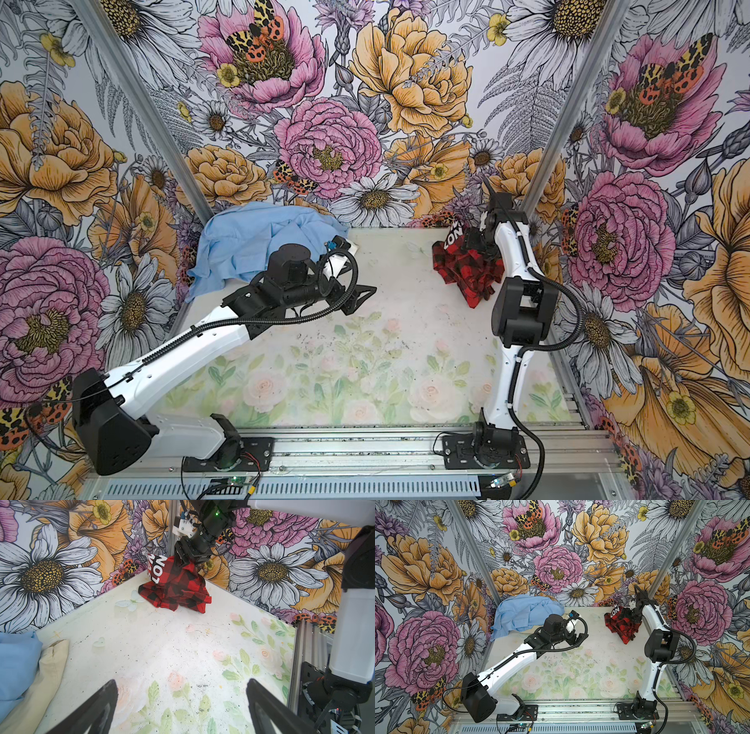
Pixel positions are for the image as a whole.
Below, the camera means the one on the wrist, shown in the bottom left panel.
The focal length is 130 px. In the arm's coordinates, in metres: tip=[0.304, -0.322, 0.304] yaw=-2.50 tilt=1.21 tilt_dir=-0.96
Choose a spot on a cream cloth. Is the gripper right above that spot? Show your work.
Cream cloth: pixel (46, 672)
Spot straight below the gripper: (170, 726)
Offset right in the picture ≈ -0.303 m
Offset up in the picture ≈ 0.093 m
Picture right, in the arm's axes = (cos(yaw), sin(yaw)) = (cos(-2.50), sin(-2.50)) = (-0.801, -0.598)
Picture up, in the arm's axes = (-sin(yaw), cos(yaw)) = (0.598, -0.801)
Move = offset right × picture right + offset up × picture up = -0.303 × (-0.801, -0.598) + 0.093 × (0.598, -0.801) = (0.298, 0.107) m
New position = tip + move = (0.304, -0.322) + (0.298, 0.107) = (0.602, -0.215) m
Length of the move = √(0.298² + 0.107²) = 0.317 m
Lined up (within 0.02 m)? 0.317 ≥ 0.02, so no
